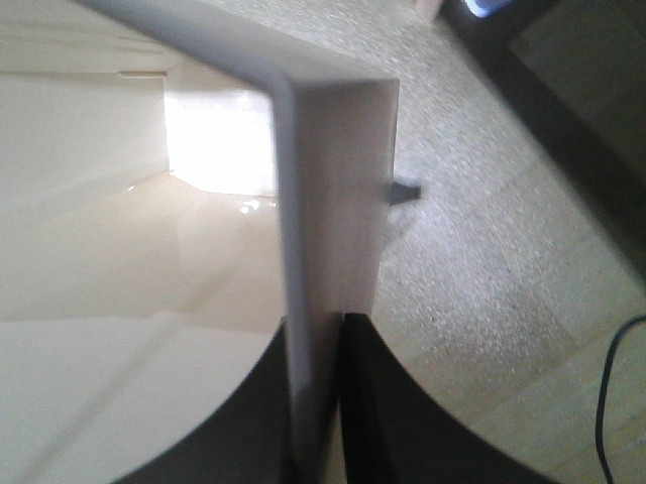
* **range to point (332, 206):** 124 mm
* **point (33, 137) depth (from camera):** 402 mm
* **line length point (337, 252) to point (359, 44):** 613 mm
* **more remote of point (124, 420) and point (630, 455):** point (630, 455)
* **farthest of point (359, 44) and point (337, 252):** point (359, 44)
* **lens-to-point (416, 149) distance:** 710 mm
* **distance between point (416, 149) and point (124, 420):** 550 mm
